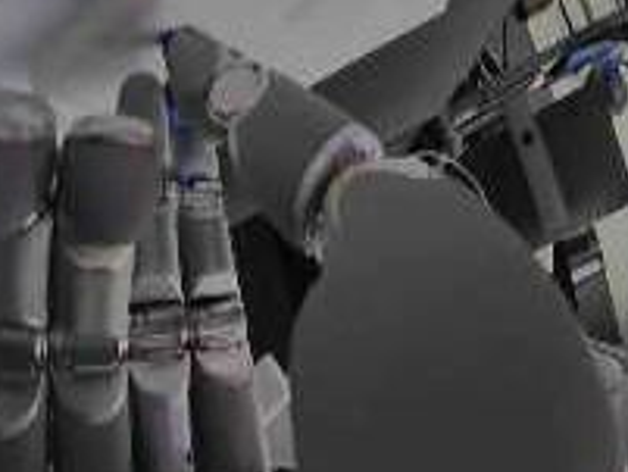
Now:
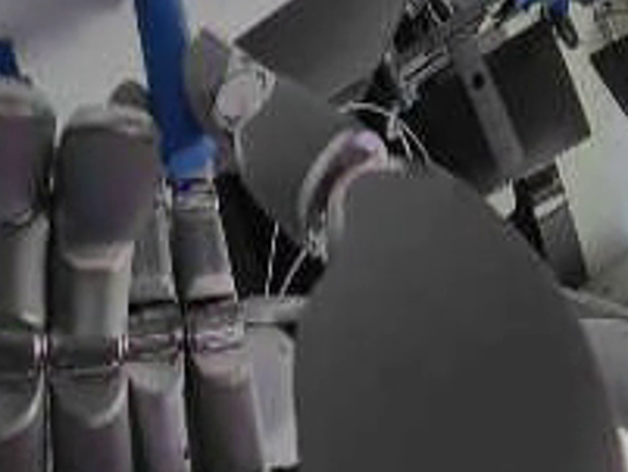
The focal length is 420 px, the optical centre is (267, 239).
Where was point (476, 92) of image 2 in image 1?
[525, 149]
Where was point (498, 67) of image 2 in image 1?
[547, 126]
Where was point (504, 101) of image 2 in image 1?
[551, 161]
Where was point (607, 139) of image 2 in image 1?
out of view
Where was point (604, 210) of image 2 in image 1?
out of view
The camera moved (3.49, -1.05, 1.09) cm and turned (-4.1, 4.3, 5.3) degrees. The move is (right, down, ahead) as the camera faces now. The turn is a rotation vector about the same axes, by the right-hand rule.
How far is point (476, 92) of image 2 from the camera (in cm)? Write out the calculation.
Same point in image 1: (525, 149)
Lens distortion: too large to triangulate
Depth ≈ 103.1 cm
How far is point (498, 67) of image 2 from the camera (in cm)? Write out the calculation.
Same point in image 1: (547, 126)
Lens distortion: too large to triangulate
Depth ≈ 104.0 cm
